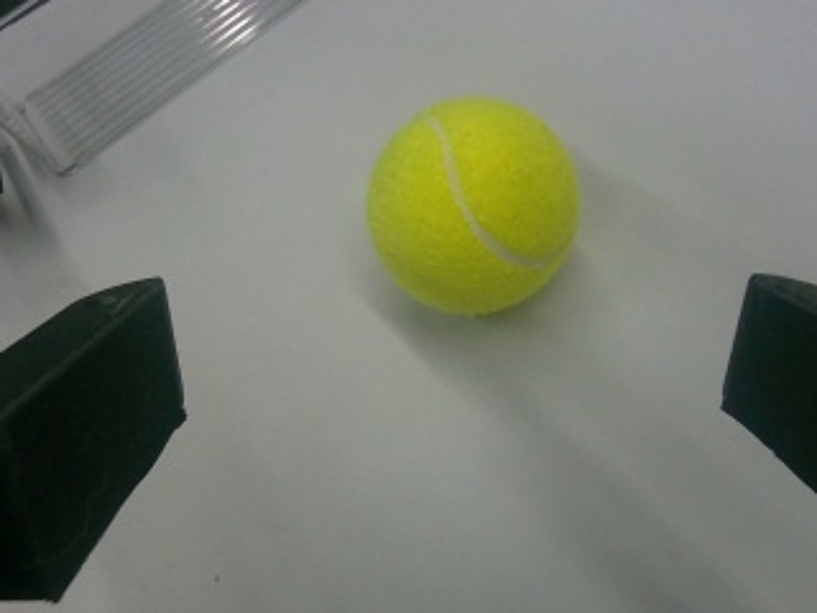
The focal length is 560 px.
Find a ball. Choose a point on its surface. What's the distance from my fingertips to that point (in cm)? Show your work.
Where the fingertips would meet: pixel (456, 348), depth ≈ 11.2 cm
Ball: pixel (476, 185), depth ≈ 14.5 cm
Ahead = object depth − fingertip depth = 14.5 − 11.2 = 3.3 cm
Right of the fingertips ≈ 0.8 cm
Down from the fingertips ≈ -4.0 cm
Straight-line distance = √(ahead² + right² + down²) = √(3.3² + 0.8² + (-4.0)²) = 5.2 cm
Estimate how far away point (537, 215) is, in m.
0.149
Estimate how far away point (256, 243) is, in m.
0.238
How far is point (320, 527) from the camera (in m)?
0.172
